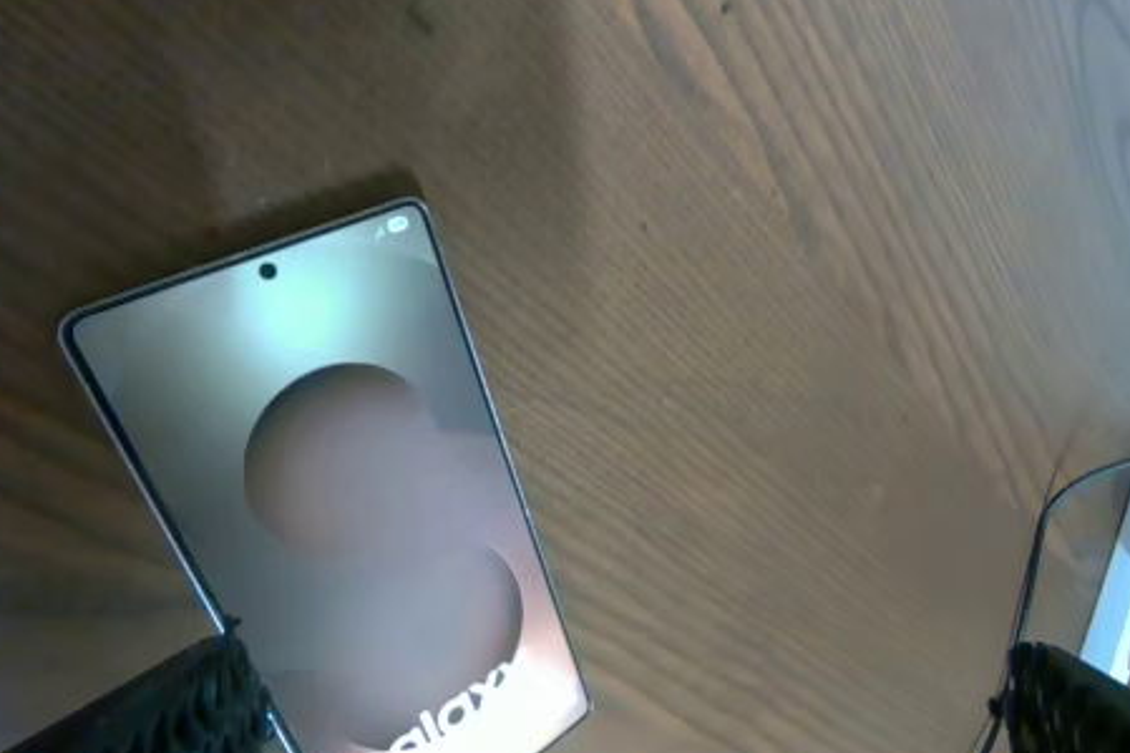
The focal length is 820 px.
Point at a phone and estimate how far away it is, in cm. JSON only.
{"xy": [280, 371], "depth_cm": 17.1}
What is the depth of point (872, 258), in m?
0.336
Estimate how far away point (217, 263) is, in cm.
16.0
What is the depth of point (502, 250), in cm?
21.6
